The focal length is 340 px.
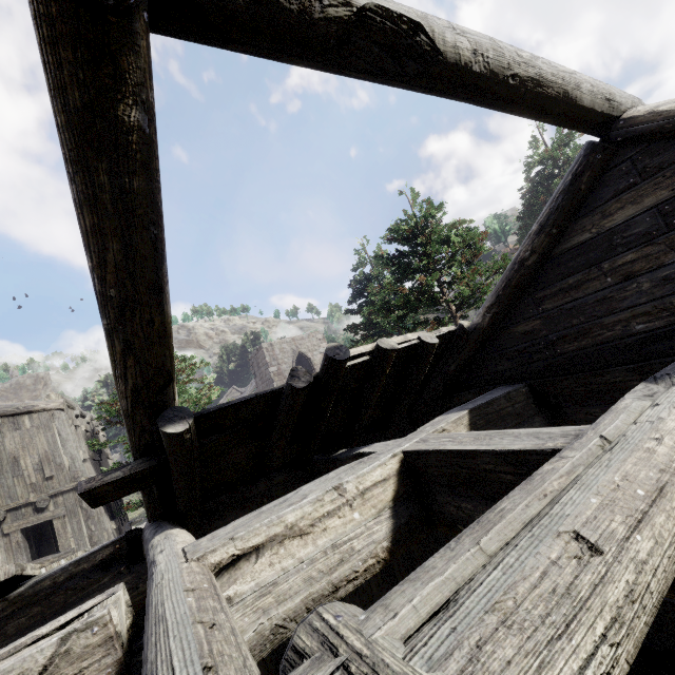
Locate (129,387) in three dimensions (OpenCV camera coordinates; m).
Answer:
(-1.69, 0.41, 2.74)

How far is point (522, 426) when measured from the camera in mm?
4246

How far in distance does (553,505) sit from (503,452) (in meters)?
1.01

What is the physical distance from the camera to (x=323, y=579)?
256cm

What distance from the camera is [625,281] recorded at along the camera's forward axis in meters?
3.75

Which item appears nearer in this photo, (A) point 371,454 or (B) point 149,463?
(B) point 149,463

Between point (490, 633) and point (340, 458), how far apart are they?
3.48 m

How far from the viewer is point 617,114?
352 centimetres

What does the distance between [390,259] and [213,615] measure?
456 inches

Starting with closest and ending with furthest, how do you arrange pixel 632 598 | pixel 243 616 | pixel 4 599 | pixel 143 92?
1. pixel 632 598
2. pixel 143 92
3. pixel 243 616
4. pixel 4 599

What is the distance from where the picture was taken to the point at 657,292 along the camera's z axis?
354 centimetres

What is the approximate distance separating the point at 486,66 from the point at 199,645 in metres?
3.86

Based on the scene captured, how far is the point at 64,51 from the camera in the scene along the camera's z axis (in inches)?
59.3

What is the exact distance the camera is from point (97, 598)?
2236mm

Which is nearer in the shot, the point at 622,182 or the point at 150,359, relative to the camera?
the point at 150,359

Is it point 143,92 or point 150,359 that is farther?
point 150,359

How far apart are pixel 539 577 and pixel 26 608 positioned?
5.01 m

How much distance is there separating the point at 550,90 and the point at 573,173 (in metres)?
1.32

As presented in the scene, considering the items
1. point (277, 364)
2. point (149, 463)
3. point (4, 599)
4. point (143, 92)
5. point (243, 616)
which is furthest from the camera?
point (277, 364)

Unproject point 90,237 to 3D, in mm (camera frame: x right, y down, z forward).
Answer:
(-1465, -590, 1999)

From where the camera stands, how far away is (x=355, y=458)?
4023mm

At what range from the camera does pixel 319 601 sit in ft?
8.28

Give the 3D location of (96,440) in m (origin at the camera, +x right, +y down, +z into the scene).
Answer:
(-8.90, 3.80, 12.46)
